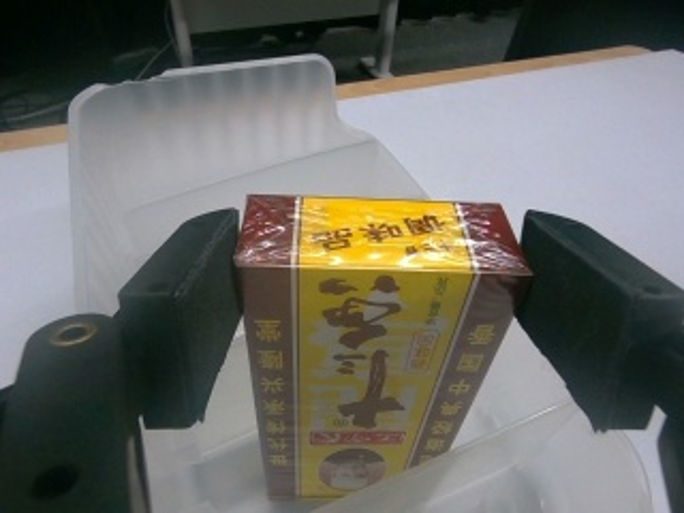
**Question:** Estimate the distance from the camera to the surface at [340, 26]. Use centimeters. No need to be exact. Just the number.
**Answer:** 203

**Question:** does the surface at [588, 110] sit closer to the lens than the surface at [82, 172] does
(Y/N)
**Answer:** N

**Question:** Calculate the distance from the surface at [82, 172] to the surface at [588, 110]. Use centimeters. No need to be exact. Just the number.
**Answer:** 42

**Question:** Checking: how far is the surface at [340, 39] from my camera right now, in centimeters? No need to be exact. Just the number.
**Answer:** 202

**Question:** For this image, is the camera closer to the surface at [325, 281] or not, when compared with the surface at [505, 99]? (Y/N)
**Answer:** Y

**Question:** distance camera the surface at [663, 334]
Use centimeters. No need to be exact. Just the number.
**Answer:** 7

